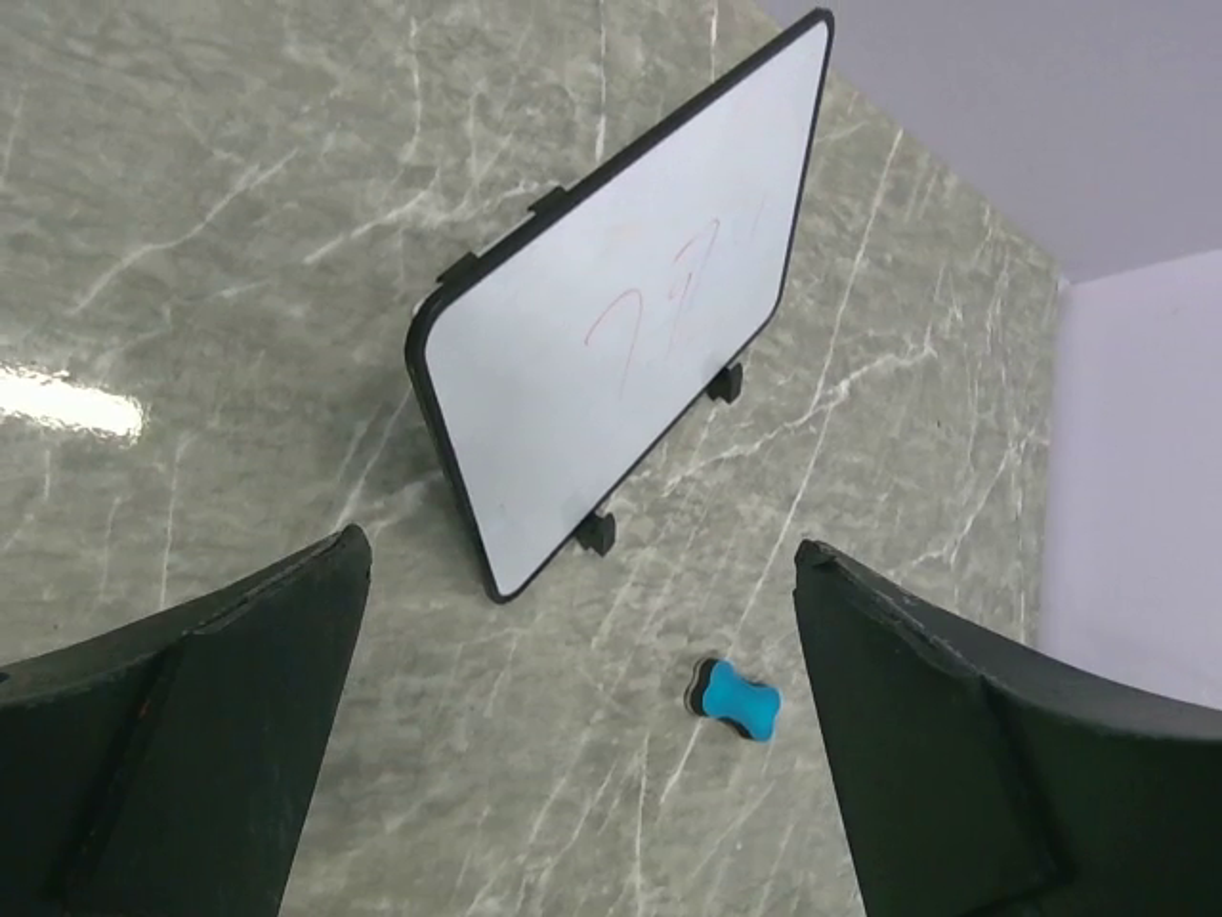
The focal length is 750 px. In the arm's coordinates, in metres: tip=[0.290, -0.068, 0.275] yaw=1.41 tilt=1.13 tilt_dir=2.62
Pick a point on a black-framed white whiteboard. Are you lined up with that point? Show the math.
Black-framed white whiteboard: at (562, 348)
Going straight down, the gripper lands at: (273, 551)
Gap right in the picture ≈ 0.086 m
Gap up in the picture ≈ 0.089 m
Picture right, in the arm's axes = (cos(yaw), sin(yaw)) = (cos(1.41), sin(1.41)) = (0.160, 0.987)
Picture up, in the arm's axes = (-sin(yaw), cos(yaw)) = (-0.987, 0.160)
Move = gap right × picture right + gap up × picture up = 0.086 × (0.160, 0.987) + 0.089 × (-0.987, 0.160) = (-0.074, 0.099) m
Goal = tip + move = (0.290, -0.068) + (-0.074, 0.099) = (0.216, 0.031) m
Distance to move = √((-0.074)² + 0.099²) = 0.124 m
Lined up (within 0.02 m)? 0.124 ≥ 0.02, so no
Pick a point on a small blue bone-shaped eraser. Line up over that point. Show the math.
Small blue bone-shaped eraser: at (722, 696)
Going straight down, the gripper lands at: (273, 551)
Gap right in the picture ≈ 0.280 m
Gap up in the picture ≈ -0.091 m
Picture right, in the arm's axes = (cos(yaw), sin(yaw)) = (cos(1.41), sin(1.41)) = (0.160, 0.987)
Picture up, in the arm's axes = (-sin(yaw), cos(yaw)) = (-0.987, 0.160)
Move = gap right × picture right + gap up × picture up = 0.280 × (0.160, 0.987) + (-0.091) × (-0.987, 0.160) = (0.135, 0.262) m
Goal = tip + move = (0.290, -0.068) + (0.135, 0.262) = (0.425, 0.194) m
Distance to move = √(0.135² + 0.262²) = 0.295 m
Already lined up (within 0.02 m)? 0.295 ≥ 0.02, so no
